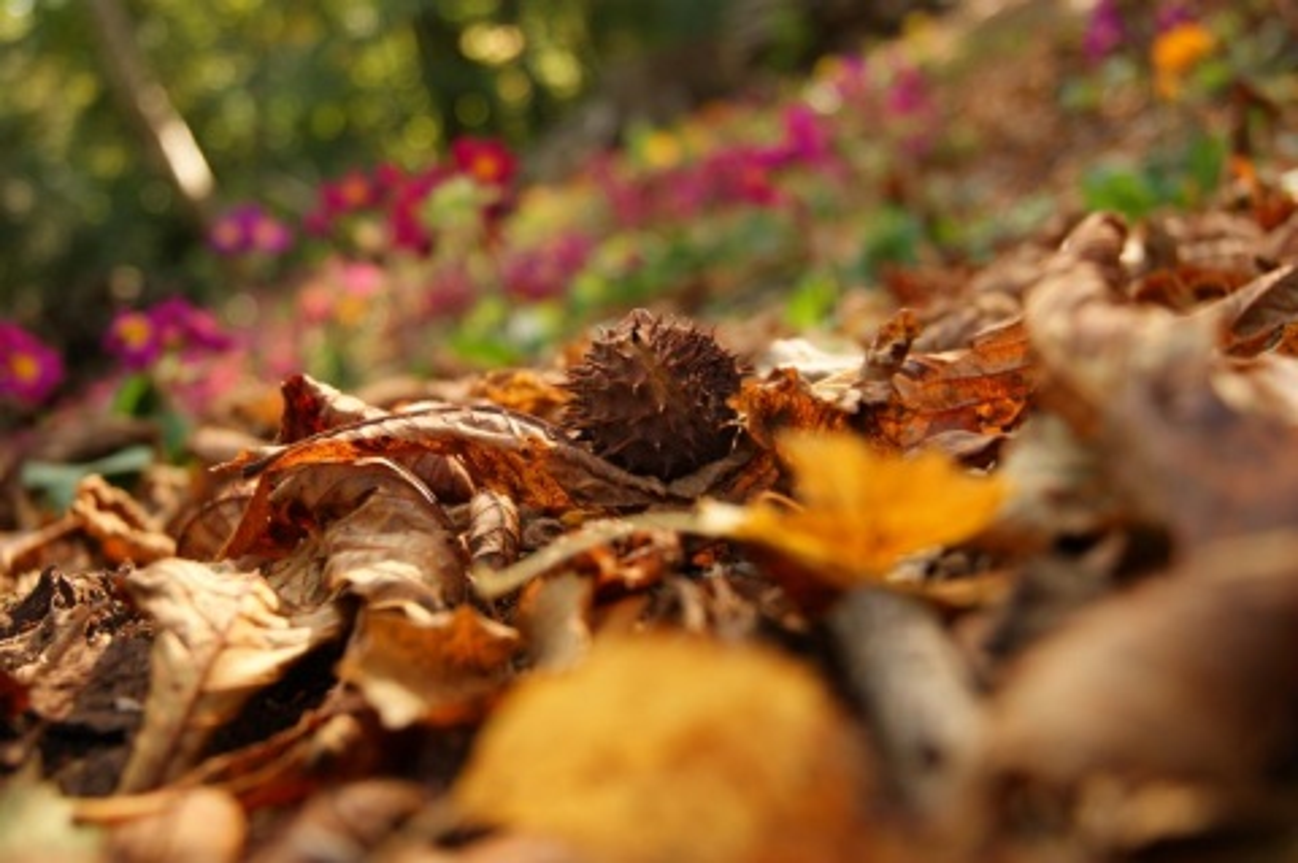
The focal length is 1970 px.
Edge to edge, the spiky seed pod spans 4.6 cm.
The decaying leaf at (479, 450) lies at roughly 54.0 cm from the camera.
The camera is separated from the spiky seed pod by 53.5 cm.
